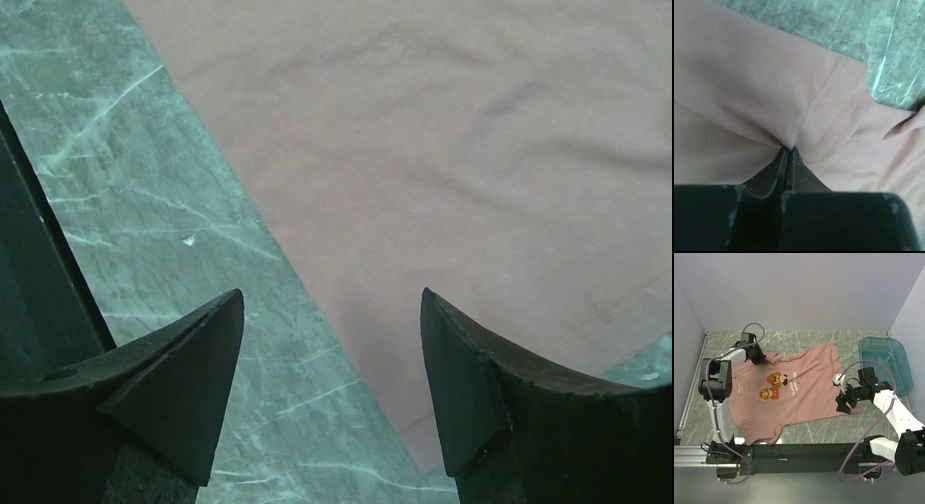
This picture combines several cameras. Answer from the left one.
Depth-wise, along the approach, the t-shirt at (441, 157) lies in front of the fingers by 9 cm.
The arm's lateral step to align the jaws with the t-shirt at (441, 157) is 6 cm to the right.
